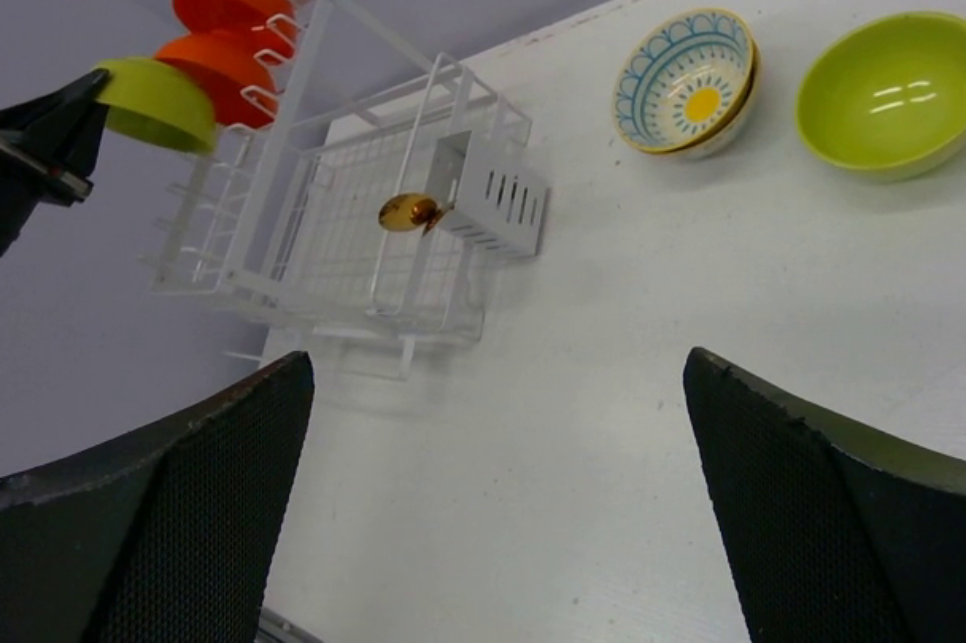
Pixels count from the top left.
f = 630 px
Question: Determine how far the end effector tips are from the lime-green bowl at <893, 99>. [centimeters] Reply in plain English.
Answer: Straight-line range from the fingertips to the lime-green bowl at <893, 99>: 39.8 centimeters.

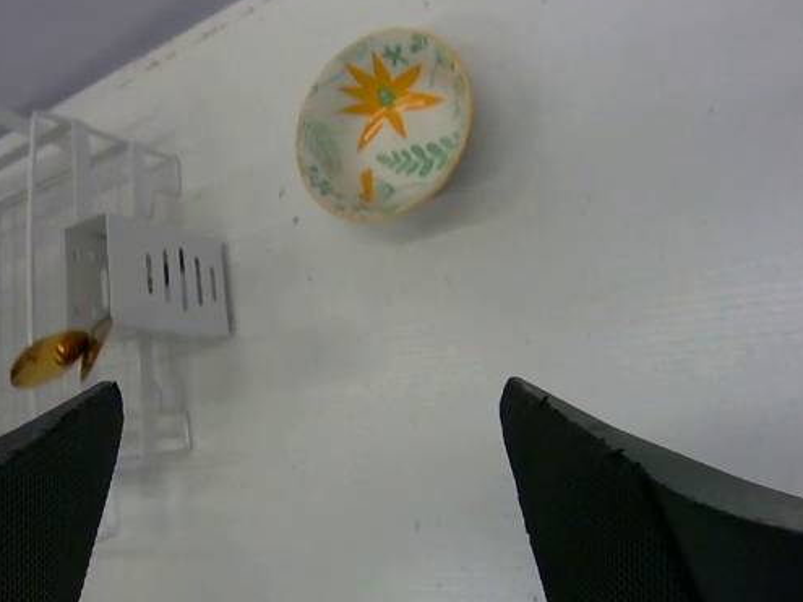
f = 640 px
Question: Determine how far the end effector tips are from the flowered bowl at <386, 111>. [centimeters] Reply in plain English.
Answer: Straight-line range from the fingertips to the flowered bowl at <386, 111>: 32.8 centimeters.

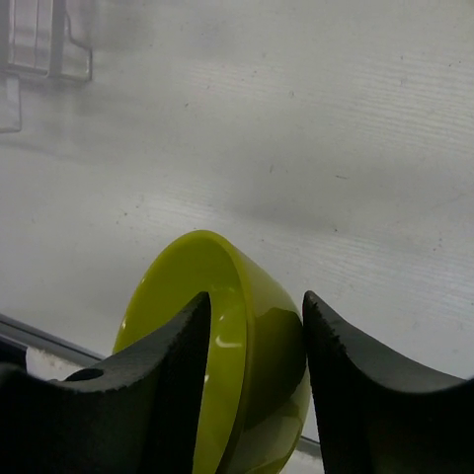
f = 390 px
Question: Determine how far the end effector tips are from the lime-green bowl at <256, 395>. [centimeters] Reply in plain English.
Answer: Straight-line range from the fingertips to the lime-green bowl at <256, 395>: 4.4 centimeters.

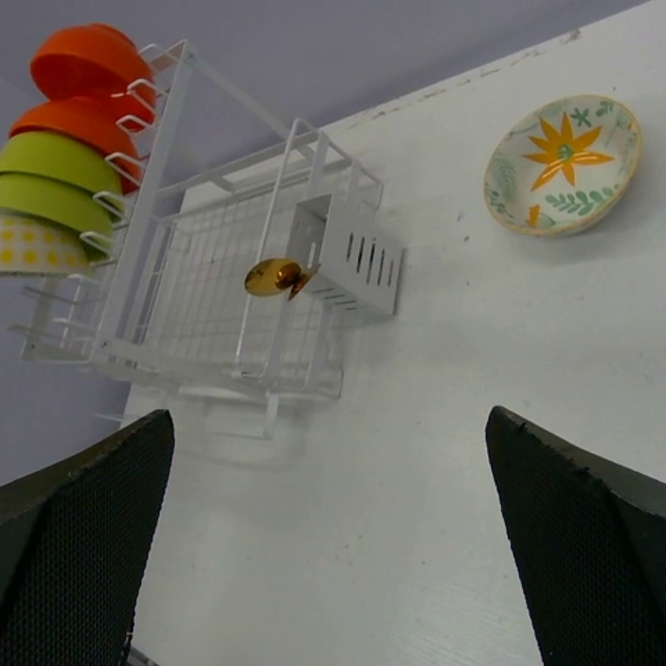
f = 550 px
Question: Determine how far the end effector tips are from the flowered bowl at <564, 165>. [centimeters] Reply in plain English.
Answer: Straight-line range from the fingertips to the flowered bowl at <564, 165>: 41.2 centimeters.

